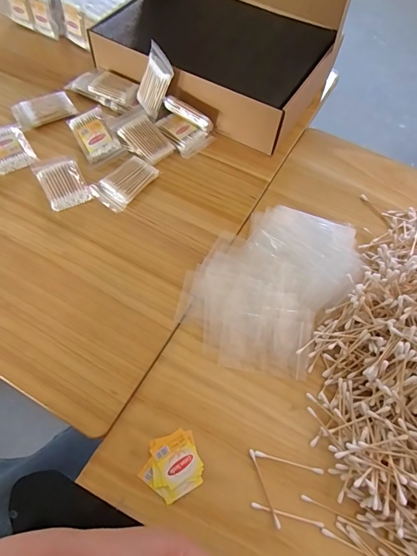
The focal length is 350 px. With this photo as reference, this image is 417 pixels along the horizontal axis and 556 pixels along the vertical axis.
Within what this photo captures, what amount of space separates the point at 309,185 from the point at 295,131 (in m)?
0.115

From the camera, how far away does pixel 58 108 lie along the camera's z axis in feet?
1.825

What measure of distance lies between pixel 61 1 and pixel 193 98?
323 mm

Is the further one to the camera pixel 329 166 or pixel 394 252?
pixel 329 166

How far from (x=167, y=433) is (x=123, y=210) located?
0.295 metres

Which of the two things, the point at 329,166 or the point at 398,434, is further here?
the point at 329,166

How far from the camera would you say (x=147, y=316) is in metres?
0.421

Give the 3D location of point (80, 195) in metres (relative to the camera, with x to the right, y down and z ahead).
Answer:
(-0.178, -0.114, 0.481)

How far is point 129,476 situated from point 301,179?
459 millimetres

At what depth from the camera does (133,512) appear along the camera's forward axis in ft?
1.086

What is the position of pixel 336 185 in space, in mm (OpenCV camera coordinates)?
(199, -143, 536)

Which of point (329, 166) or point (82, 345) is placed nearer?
point (82, 345)

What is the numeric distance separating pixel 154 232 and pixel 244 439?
0.283 m

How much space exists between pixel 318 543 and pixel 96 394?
26.2cm

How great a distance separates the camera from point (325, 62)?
564 mm

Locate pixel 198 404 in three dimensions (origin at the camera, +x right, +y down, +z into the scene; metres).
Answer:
(-0.012, 0.141, 0.384)

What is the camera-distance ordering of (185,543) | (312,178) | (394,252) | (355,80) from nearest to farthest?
(185,543) < (394,252) < (312,178) < (355,80)

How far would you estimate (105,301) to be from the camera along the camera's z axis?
1.383ft

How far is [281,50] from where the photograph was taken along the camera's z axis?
22.29 inches

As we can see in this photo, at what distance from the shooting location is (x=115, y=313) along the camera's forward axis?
0.414m

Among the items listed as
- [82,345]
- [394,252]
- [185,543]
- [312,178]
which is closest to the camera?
[185,543]

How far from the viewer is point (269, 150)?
1.799 feet

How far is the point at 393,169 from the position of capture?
22.07 inches
